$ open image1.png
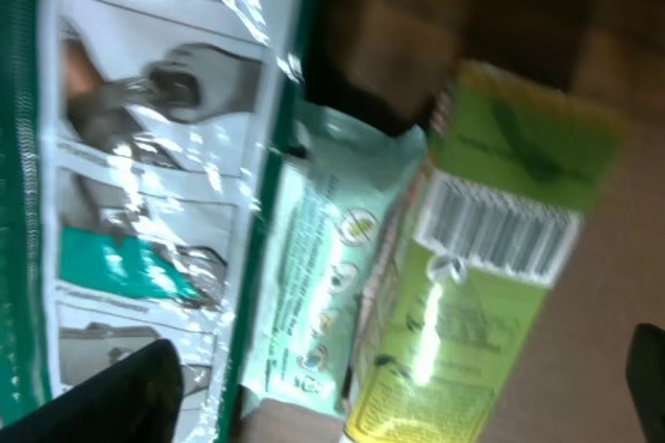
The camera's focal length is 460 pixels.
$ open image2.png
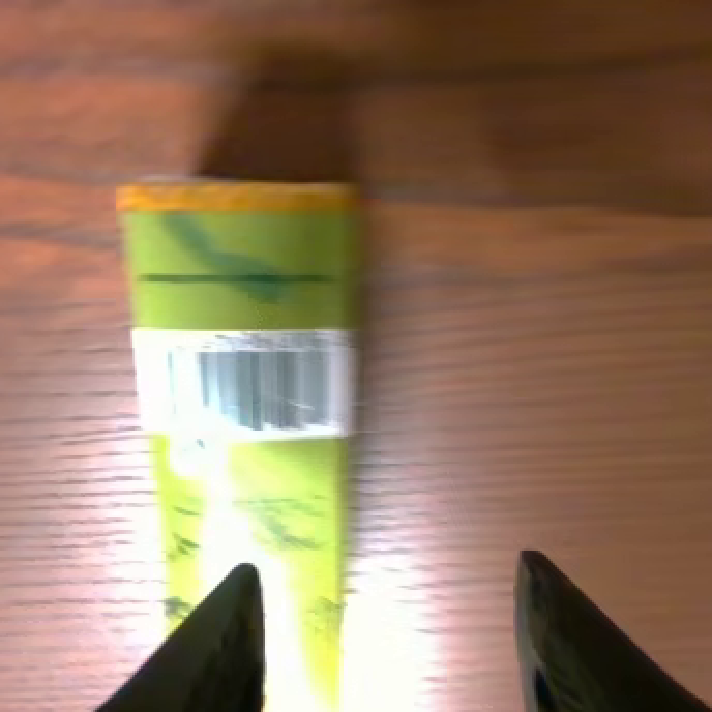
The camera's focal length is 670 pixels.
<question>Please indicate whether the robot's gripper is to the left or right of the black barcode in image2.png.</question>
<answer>right</answer>
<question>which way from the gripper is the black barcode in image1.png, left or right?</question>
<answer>right</answer>
